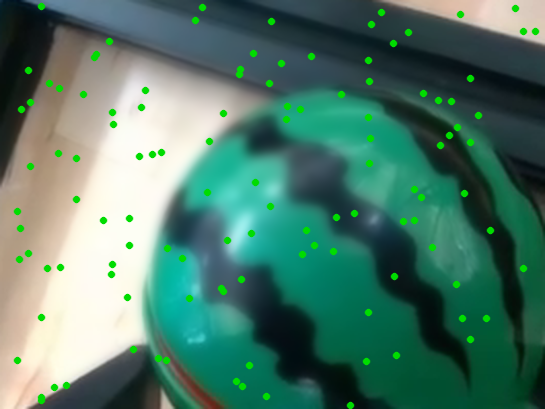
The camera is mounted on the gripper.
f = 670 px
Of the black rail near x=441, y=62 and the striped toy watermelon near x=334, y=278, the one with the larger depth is the black rail.
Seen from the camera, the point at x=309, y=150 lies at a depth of 0.08 meters.
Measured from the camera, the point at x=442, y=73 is 0.12 meters away.
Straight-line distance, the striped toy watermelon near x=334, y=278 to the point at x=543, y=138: 0.06 meters.
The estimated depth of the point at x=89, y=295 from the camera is 0.16 meters.
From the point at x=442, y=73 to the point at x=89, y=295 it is 0.10 meters.
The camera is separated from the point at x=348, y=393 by 0.08 meters.
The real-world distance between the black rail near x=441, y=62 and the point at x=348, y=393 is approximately 0.07 meters.
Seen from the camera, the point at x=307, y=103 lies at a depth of 0.09 meters.
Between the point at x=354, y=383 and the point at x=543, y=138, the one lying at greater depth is the point at x=543, y=138.
